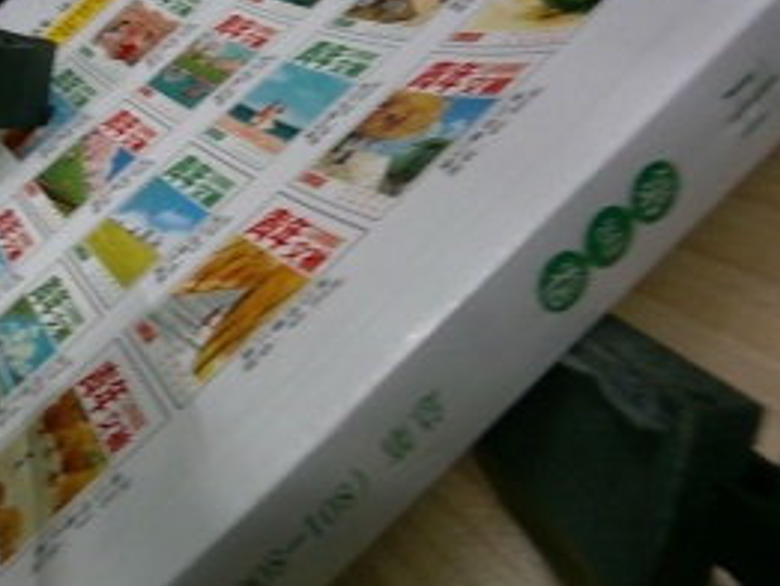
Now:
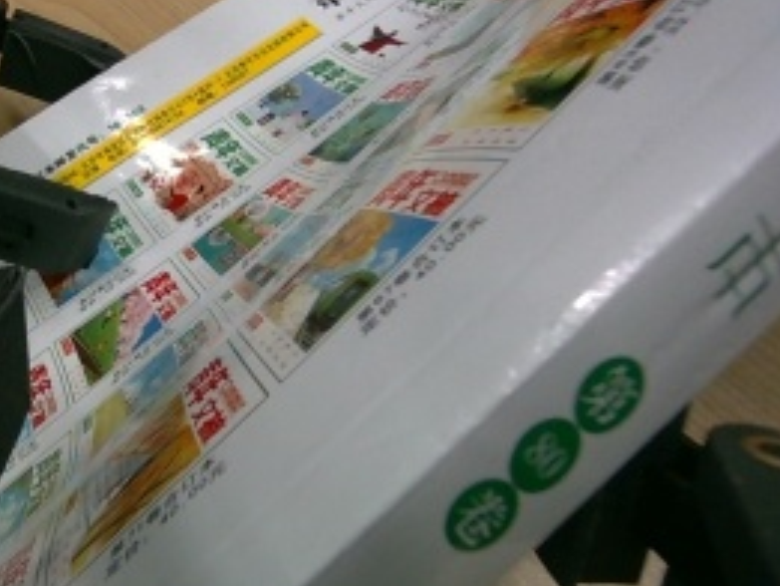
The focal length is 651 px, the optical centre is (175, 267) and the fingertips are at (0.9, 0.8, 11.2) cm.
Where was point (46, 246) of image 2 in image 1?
out of view
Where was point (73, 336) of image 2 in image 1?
[37, 180]
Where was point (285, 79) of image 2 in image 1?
out of view
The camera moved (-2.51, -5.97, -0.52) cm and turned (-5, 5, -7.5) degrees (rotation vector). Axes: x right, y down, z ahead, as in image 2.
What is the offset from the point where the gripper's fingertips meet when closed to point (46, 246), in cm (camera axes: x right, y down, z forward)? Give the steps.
In image 1: out of view, so can't triangulate
Estimated depth ≈ 15.6 cm
Right of the camera = (x − centre x) × depth / focal length = (46 − 175) × 15.6 / 651 = -3.1 cm
Down from the camera = (y − centre y) × depth / focal length = (246 − 267) × 15.6 / 651 = -0.5 cm
Offset = (right, down, depth) − fingertips = (-3.1, -0.5, 15.6) − (0.9, 0.8, 11.2) = (-4.0, -1.3, 4.4) cm
Between the fingers? no
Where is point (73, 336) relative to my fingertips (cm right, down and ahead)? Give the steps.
In image 1: (37, 180)
Lens distortion: small
With the camera's turn undone = (37, 180) rotated by (5, -5, 7.5) degrees = (-9, 97)
Shift in y = 97 − 336 = -239 px
Pixels from centre = 97 − 267 = -170 px
Depth = (focal length × move down − pixels from centre × move ahead) / shift = (651 × (-5.97) − (-170) × (-0.52)) / (-239) = (-3886.47 − 88.4) / (-239) = -3974.87 / (-239) = 16.6 cm
Right of the camera = (x − centre x) × depth / focal length = (73 − 175) × 16.6 / 651 = -2.6 cm
Down from the camera = (y − centre y) × depth / focal length = (336 − 267) × 16.6 / 651 = 1.8 cm
Offset = (right, down, depth) − fingertips = (-2.6, 1.8, 16.6) − (0.9, 0.8, 11.2) = (-3.5, 1.0, 5.4) cm
Between the fingers? no
